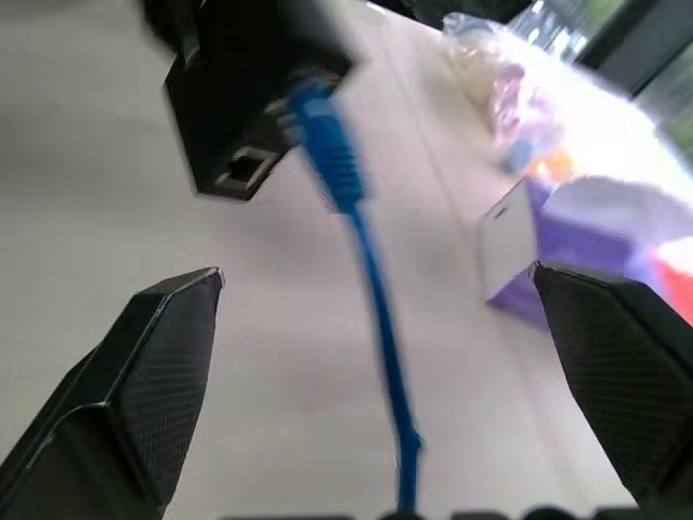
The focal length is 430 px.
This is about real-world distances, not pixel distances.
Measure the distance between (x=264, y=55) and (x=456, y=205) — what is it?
29.7 cm

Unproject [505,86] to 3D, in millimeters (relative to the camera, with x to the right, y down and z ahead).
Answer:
(188, -199, 486)

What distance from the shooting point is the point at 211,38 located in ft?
0.394

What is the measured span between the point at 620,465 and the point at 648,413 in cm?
1.4

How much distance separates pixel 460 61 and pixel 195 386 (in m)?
0.569

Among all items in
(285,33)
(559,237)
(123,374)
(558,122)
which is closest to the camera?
(123,374)

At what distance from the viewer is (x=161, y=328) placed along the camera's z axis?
6.9 cm

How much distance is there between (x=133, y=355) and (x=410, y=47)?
595 millimetres

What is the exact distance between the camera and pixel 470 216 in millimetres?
376

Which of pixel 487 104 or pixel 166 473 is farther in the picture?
pixel 487 104

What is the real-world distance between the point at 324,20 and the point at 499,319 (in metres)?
0.258

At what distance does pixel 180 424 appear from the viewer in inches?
2.96

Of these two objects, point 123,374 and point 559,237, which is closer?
point 123,374

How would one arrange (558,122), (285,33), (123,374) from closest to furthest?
1. (123,374)
2. (285,33)
3. (558,122)

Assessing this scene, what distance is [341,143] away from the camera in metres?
0.103

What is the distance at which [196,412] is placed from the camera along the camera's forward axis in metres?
0.084

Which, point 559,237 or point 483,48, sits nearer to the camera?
point 559,237

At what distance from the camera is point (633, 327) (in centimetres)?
6.7

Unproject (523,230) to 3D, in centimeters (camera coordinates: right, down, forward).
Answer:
(13.2, -2.1, 30.9)

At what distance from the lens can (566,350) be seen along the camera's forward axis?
88 millimetres

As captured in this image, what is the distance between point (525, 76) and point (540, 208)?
0.278 meters

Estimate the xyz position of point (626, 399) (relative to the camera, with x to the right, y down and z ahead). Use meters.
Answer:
(0.047, 0.023, 0.069)

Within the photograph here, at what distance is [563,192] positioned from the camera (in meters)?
0.312
